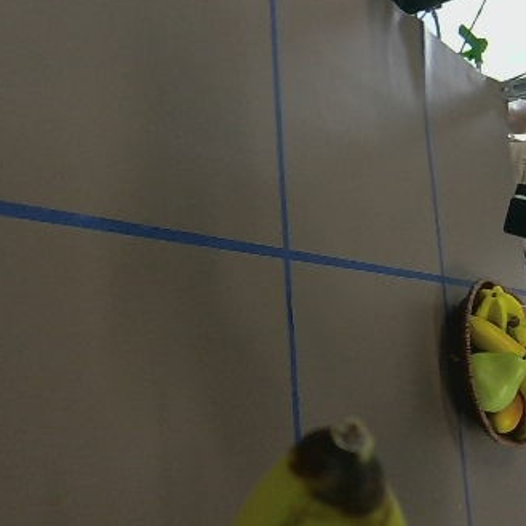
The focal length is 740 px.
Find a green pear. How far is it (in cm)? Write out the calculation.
Position in the image: (499, 371)
Edges: (499, 352), (499, 410)
Span in the image = 410 − 352 = 58 px
Actual span ≈ 7.1 cm
Depth = focal length × actual span ÷ span in the image = 740 × 7.1 ÷ 58 = 90.6 cm
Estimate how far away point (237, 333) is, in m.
0.625
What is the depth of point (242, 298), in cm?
63.7
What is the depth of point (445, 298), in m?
0.947
